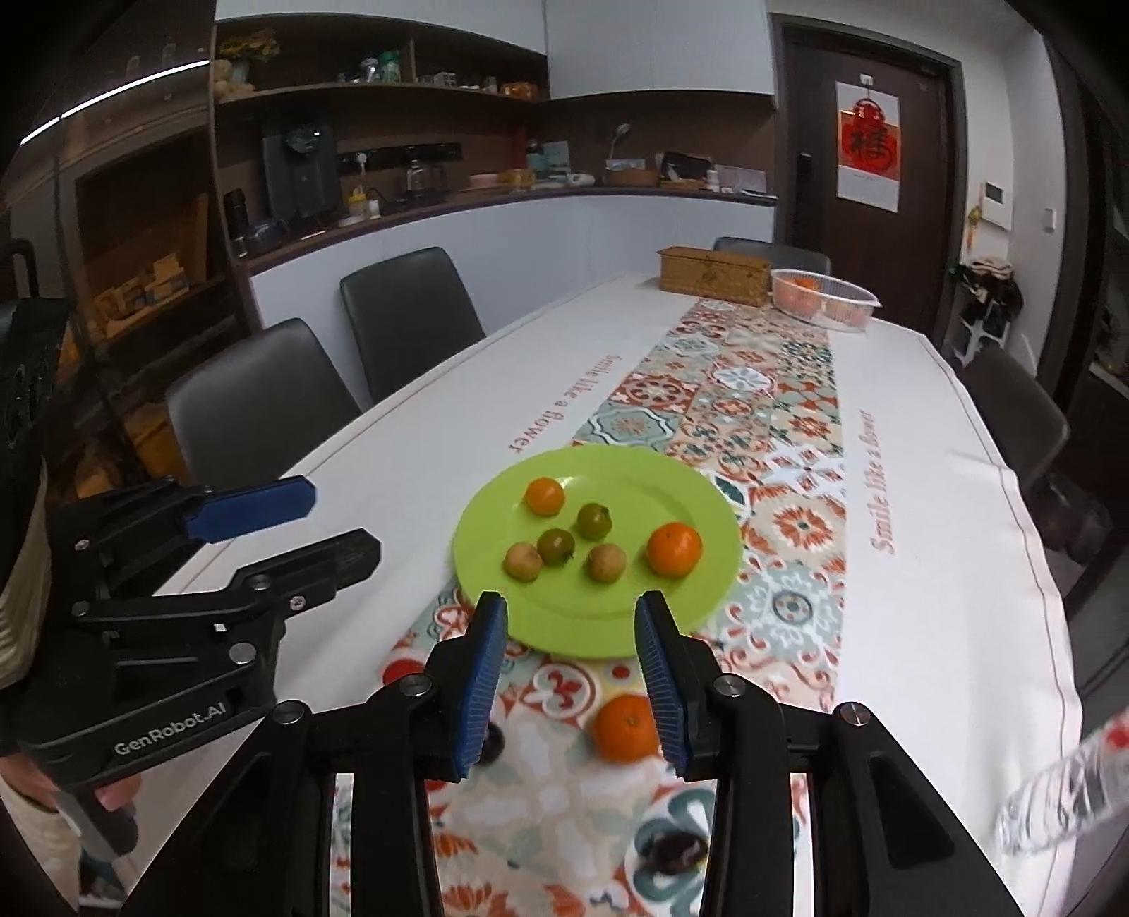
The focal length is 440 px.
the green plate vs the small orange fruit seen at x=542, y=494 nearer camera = the green plate
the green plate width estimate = 0.214 metres
